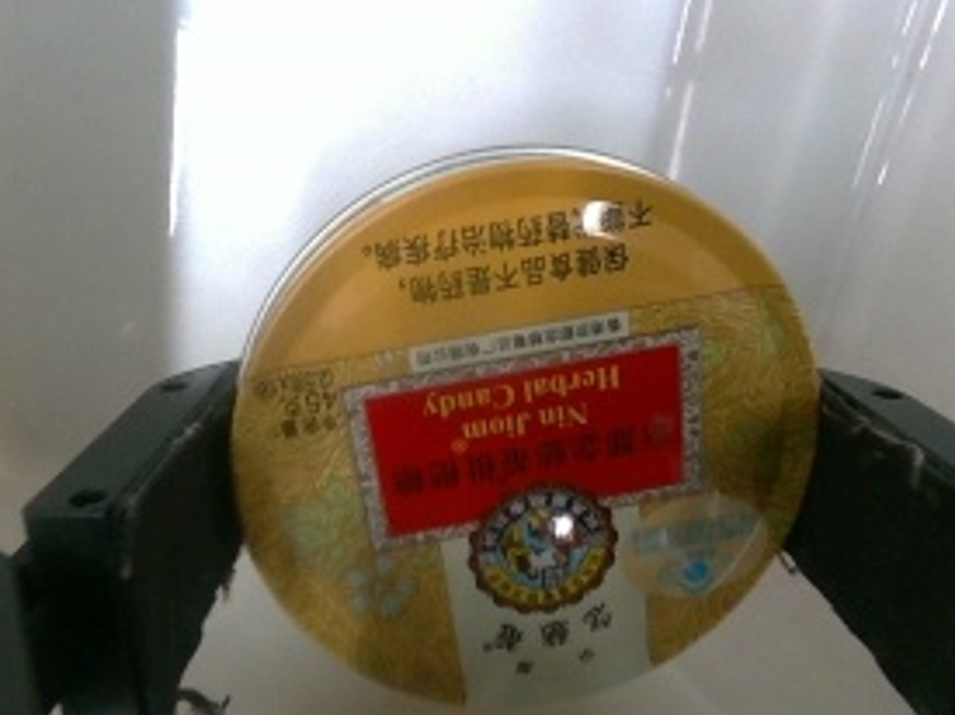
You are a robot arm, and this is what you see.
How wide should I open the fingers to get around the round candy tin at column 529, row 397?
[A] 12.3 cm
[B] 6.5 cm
B
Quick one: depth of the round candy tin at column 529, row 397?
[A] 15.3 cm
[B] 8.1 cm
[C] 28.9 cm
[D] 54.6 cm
B
